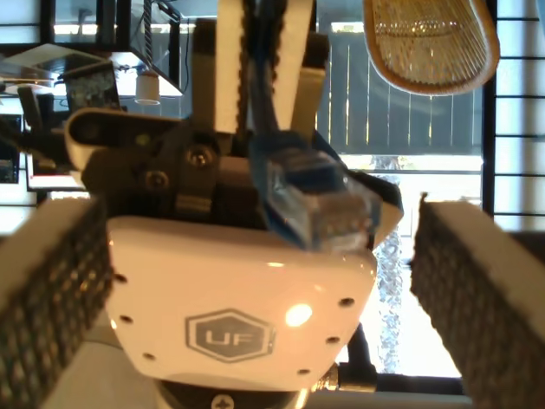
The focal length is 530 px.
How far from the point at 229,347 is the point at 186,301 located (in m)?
0.024

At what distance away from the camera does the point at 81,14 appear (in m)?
2.242

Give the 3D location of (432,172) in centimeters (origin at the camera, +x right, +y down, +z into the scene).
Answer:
(76.4, -15.5, 252.8)

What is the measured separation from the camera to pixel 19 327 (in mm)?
82

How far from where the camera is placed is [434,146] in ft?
8.119

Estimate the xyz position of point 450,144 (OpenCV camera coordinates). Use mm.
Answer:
(812, -275, 2432)

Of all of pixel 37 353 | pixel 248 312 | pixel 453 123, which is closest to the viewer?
pixel 37 353

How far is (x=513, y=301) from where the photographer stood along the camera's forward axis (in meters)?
0.084

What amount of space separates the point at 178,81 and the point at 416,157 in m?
1.203

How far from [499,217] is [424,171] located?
51.4 centimetres

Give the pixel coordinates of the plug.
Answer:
(320, 200)

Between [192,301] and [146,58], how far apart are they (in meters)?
1.630

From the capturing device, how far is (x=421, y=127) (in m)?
2.480

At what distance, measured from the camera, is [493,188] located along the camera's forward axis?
6.880ft

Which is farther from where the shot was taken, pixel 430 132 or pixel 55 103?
pixel 430 132

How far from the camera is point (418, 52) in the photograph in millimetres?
1974

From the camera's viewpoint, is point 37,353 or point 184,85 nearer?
point 37,353

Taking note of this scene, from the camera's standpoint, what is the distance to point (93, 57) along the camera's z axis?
155.4cm
